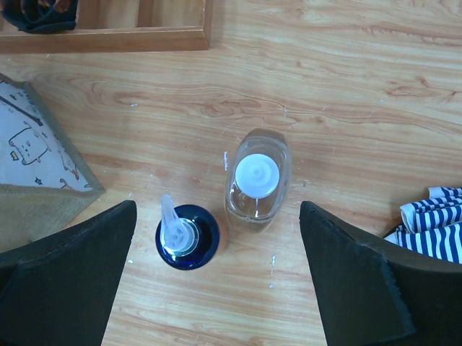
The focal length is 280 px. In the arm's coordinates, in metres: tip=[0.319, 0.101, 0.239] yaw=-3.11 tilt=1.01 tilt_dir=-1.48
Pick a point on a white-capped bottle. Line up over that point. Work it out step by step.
White-capped bottle: pixel (260, 169)
Going straight down, the gripper lands at: (230, 209)
Gap right in the picture ≈ 0.024 m
Gap up in the picture ≈ 0.026 m
Picture right, in the arm's axes = (cos(yaw), sin(yaw)) = (cos(-3.11), sin(-3.11)) = (-1.000, -0.032)
Picture up, in the arm's axes = (-sin(yaw), cos(yaw)) = (0.032, -1.000)
Move = gap right × picture right + gap up × picture up = 0.024 × (-1.000, -0.032) + 0.026 × (0.032, -1.000) = (-0.023, -0.027) m
New position = tip + move = (0.319, 0.101) + (-0.023, -0.027) = (0.296, 0.074) m
Length of the move = √((-0.023)² + (-0.027)²) = 0.035 m
Lined up already (within 0.02 m)? 0.035 ≥ 0.02, so no
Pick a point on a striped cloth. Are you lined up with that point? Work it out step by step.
Striped cloth: pixel (429, 231)
Going straight down, the gripper lands at: (230, 209)
Gap right in the picture ≈ 0.204 m
Gap up in the picture ≈ -0.022 m
Picture right, in the arm's axes = (cos(yaw), sin(yaw)) = (cos(-3.11), sin(-3.11)) = (-1.000, -0.032)
Picture up, in the arm's axes = (-sin(yaw), cos(yaw)) = (0.032, -1.000)
Move = gap right × picture right + gap up × picture up = 0.204 × (-1.000, -0.032) + (-0.022) × (0.032, -1.000) = (-0.205, 0.015) m
New position = tip + move = (0.319, 0.101) + (-0.205, 0.015) = (0.114, 0.116) m
Length of the move = √((-0.205)² + 0.015²) = 0.206 m
Lined up (within 0.02 m)? 0.206 ≥ 0.02, so no
